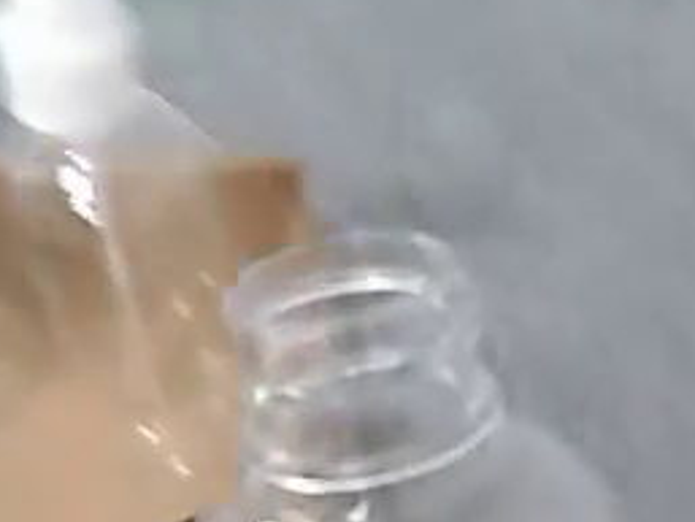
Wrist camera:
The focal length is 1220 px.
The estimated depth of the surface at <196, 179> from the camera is 30cm.
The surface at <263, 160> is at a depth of 30cm.
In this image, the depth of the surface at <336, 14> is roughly 43cm.
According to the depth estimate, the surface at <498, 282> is 34cm from the camera.
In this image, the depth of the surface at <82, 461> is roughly 32cm.
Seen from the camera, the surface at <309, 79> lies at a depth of 41cm.
